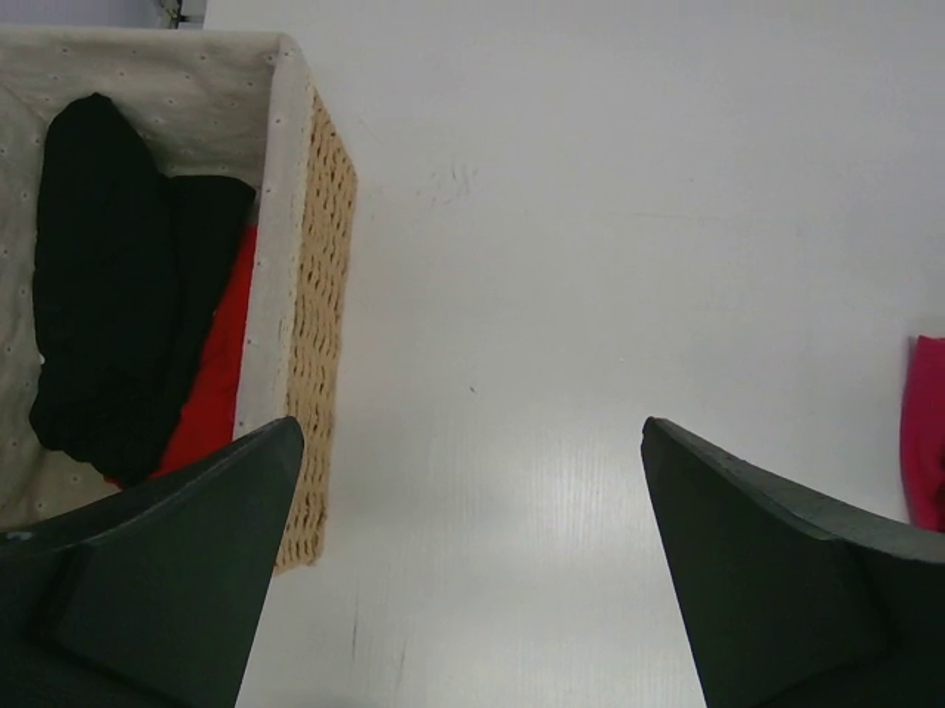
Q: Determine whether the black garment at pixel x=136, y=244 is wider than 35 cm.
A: No
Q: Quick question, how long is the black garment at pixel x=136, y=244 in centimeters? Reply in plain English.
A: In the real world, the longest dimension of the black garment at pixel x=136, y=244 is about 24.1 cm.
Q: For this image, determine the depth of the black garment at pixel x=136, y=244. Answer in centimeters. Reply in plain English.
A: From where the picture was taken, the black garment at pixel x=136, y=244 is about 44.3 cm away.
